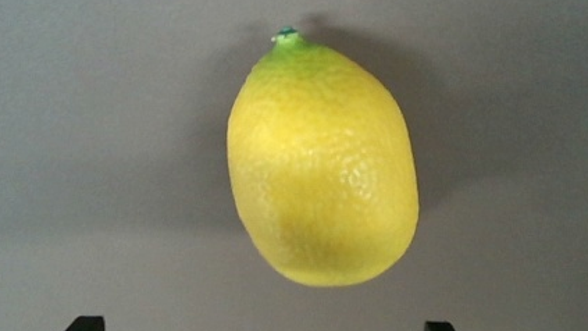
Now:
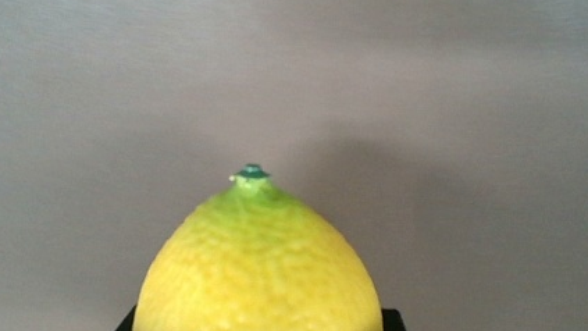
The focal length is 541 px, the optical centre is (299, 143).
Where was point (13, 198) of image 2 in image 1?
[155, 22]
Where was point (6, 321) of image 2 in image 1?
[164, 158]
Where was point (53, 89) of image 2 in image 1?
out of view
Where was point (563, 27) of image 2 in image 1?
out of view
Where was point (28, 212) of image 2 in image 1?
[173, 35]
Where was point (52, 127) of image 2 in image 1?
out of view
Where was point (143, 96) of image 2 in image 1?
out of view
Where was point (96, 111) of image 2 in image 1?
out of view
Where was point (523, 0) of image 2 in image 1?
out of view
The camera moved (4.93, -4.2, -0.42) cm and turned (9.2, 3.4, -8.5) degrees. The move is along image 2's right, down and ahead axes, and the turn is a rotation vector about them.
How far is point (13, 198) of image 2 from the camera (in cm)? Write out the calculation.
Same point in image 1: (155, 22)
Lens distortion: small
Without the rotation = (155, 22) rotated by (-9.2, -3.4, 8.5) degrees = (137, 87)
Disparity in x = 137 - 13 = 124 px
Pixels from centre = 137 - 299 = -162 px
Depth = (focal length * move right - pixels from centre * move ahead) / disparity = (541 * 4.93 - (-162) * (-0.42)) / 124 = (2667.13 - 68.04) / 124 = 2599.09 / 124 = 21.0 cm
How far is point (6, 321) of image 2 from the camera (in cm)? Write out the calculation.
Same point in image 1: (164, 158)
Lens distortion: small
Without the rotation = (164, 158) rotated by (-9.2, -3.4, 8.5) degrees = (120, 223)
Disparity in x = 120 - 6 = 114 px
Pixels from centre = 120 - 299 = -179 px
Depth = (focal length * move right - pixels from centre * move ahead) / disparity = (541 * 4.93 - (-179) * (-0.42)) / 114 = (2667.13 - 75.18) / 114 = 2591.95 / 114 = 22.7 cm
